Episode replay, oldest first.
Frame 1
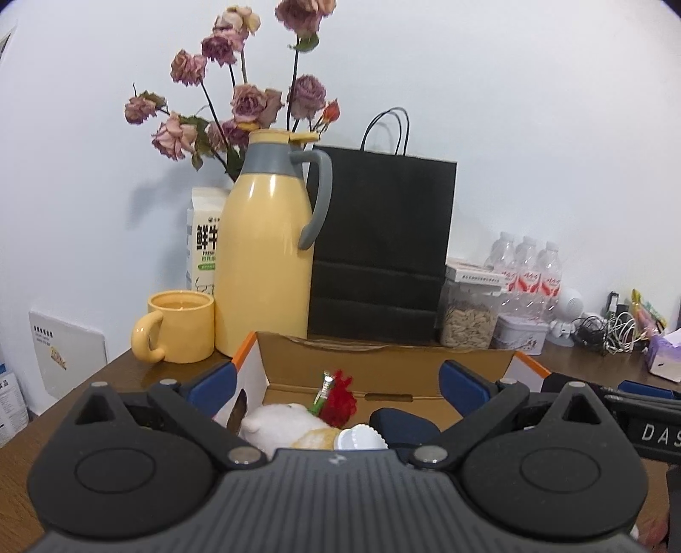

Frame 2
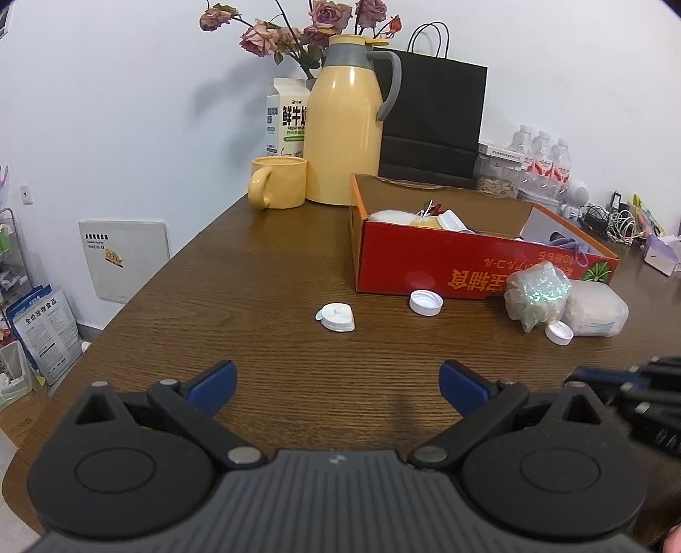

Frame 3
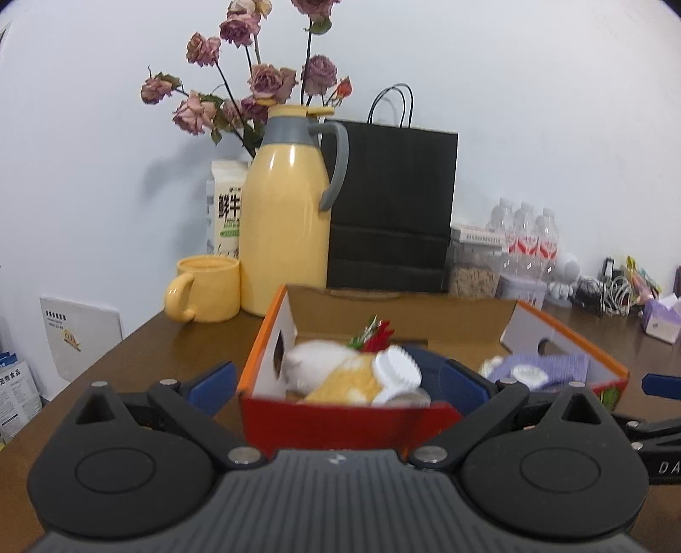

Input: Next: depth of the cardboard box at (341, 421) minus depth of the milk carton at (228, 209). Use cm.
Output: about -33.3 centimeters
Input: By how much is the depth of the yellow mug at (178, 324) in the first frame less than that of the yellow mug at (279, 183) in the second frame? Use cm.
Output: 12.3 centimeters
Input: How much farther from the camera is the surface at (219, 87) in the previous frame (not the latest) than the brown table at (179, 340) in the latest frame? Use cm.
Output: 30.7 centimeters
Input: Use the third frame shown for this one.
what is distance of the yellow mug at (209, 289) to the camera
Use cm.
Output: about 40.8 centimeters
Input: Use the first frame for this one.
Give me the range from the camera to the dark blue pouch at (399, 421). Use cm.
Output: about 25.6 centimeters
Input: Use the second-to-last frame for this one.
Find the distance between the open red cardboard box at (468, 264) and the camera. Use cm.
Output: about 27.8 centimeters
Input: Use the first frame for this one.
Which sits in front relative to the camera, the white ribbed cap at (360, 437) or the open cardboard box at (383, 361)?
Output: the white ribbed cap
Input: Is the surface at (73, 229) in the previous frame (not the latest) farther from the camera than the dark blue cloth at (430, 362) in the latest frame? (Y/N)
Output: Y
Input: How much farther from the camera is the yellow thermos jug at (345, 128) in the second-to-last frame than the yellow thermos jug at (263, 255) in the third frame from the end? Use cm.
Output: 9.0 centimeters
